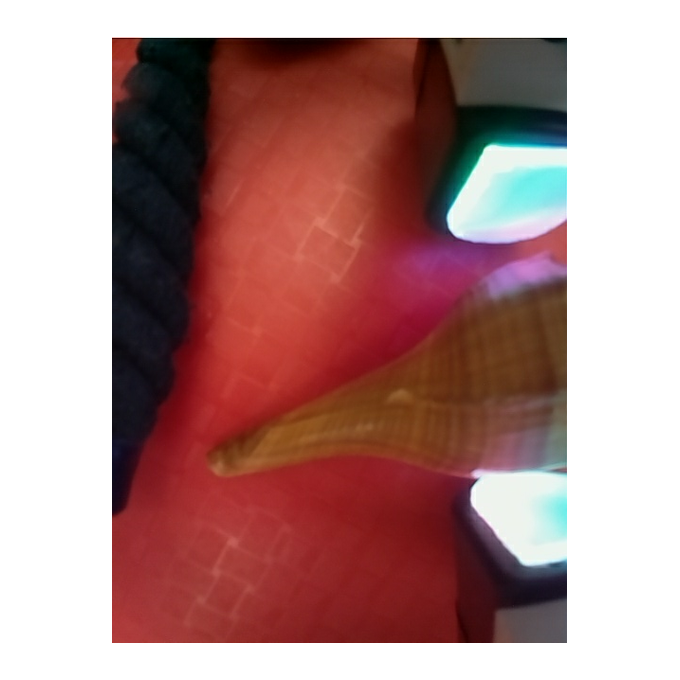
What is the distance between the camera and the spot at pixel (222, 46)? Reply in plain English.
Looks like 2.7 inches.
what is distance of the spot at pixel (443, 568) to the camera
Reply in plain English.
About 2.9 inches.
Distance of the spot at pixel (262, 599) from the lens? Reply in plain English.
The depth is 2.7 inches.
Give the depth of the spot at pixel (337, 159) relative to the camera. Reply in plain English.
The spot at pixel (337, 159) sits about 2.9 inches away.
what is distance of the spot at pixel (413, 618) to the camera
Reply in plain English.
The camera is 2.8 inches from the spot at pixel (413, 618).
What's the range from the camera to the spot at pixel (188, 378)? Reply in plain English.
Close to 2.7 inches.
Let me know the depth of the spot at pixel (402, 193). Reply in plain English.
That's 2.9 inches.
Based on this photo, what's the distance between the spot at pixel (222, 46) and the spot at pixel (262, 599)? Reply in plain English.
Close to 5.4 inches.
